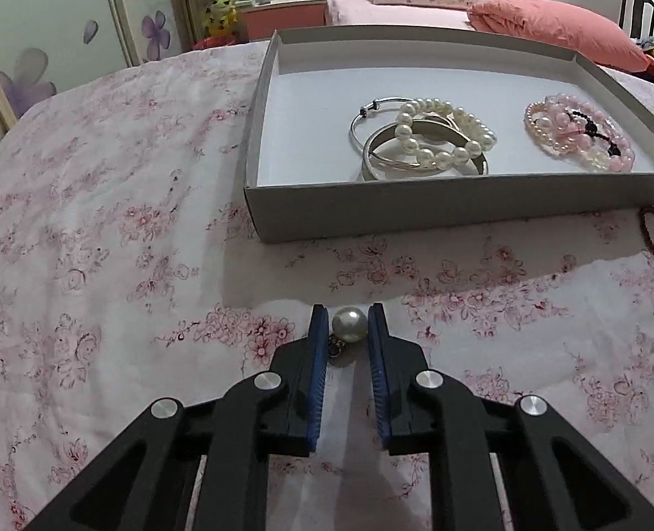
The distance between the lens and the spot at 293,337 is 128 mm.
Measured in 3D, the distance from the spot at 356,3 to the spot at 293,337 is 1776 mm.
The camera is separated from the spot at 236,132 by 207 mm.
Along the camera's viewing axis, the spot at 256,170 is 147 mm out.
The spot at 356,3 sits 1311 mm from the camera.
